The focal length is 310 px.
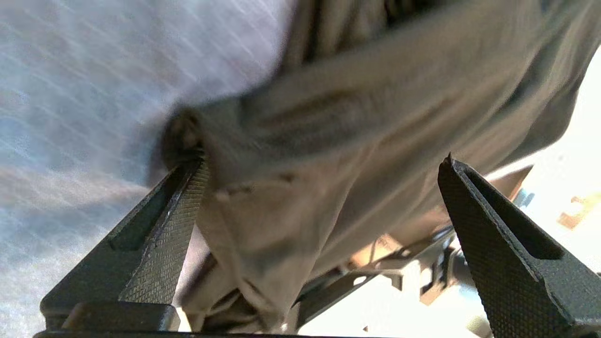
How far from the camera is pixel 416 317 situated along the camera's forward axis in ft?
1.495

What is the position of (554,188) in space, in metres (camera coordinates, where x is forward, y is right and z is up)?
(1.024, 0.862, -0.050)

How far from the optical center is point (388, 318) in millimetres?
453

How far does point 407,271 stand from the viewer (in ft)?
1.727

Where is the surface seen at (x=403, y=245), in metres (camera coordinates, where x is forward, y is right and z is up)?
(0.580, 0.195, -0.136)

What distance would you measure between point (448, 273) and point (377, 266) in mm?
172

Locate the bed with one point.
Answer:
[93,70]

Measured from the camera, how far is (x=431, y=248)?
57.1 cm

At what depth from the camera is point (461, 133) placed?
0.705 ft

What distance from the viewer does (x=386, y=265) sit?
1.744 ft

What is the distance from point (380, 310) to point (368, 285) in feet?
0.141

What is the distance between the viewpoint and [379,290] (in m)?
0.488

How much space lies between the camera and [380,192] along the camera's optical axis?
205 millimetres
